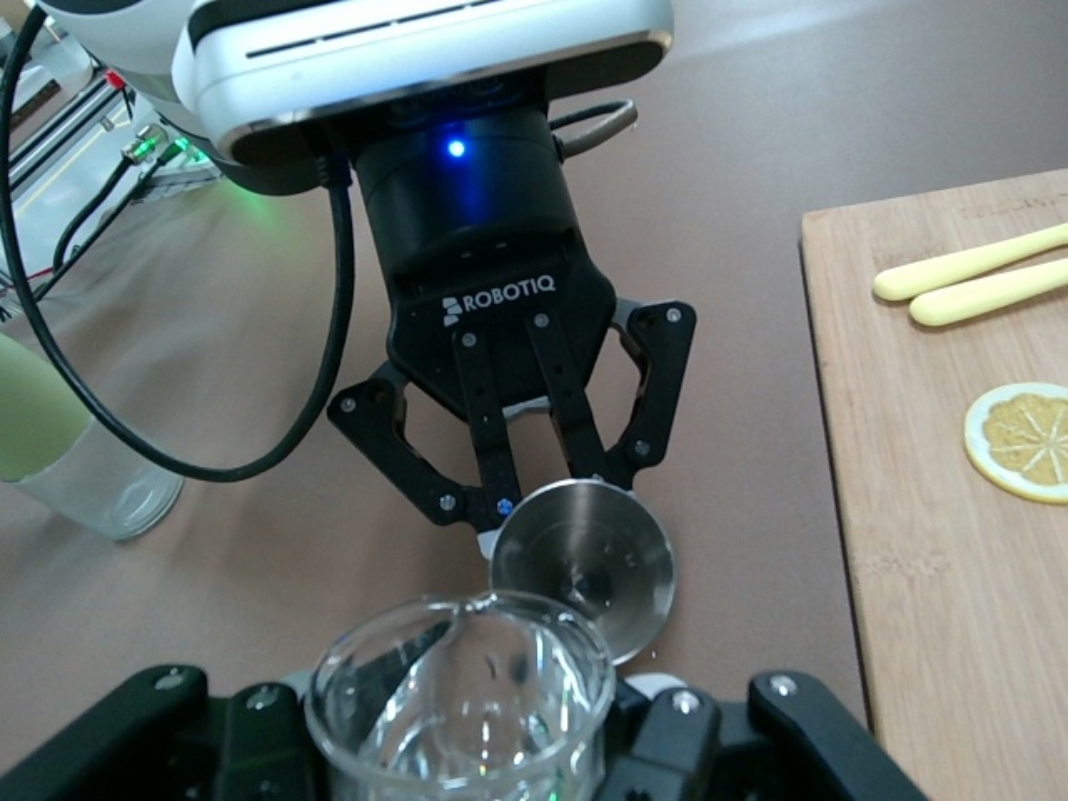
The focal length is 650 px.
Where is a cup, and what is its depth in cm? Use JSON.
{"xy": [469, 700], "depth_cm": 12.3}
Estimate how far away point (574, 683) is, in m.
0.12
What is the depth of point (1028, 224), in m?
0.34
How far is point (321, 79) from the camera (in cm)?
14.7
